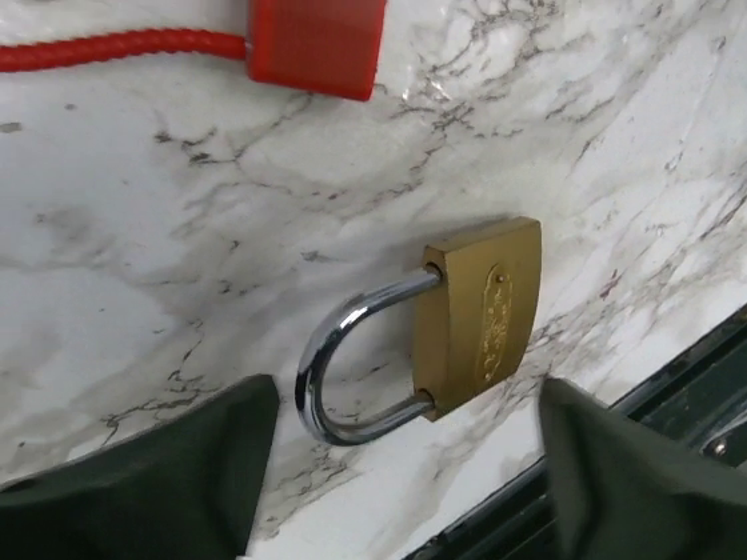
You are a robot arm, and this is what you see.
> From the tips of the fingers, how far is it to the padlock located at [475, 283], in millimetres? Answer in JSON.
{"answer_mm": 44}
